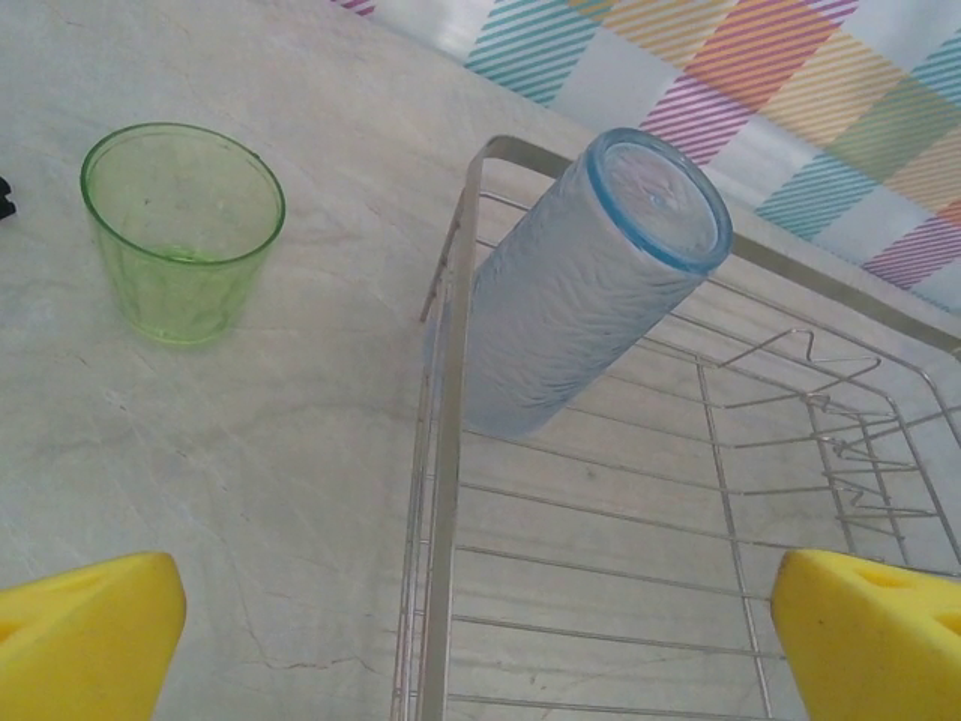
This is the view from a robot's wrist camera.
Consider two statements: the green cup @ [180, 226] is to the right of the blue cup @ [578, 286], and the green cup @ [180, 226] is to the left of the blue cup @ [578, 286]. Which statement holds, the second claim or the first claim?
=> The second claim.
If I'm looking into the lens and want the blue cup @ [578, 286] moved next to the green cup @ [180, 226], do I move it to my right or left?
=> Right.
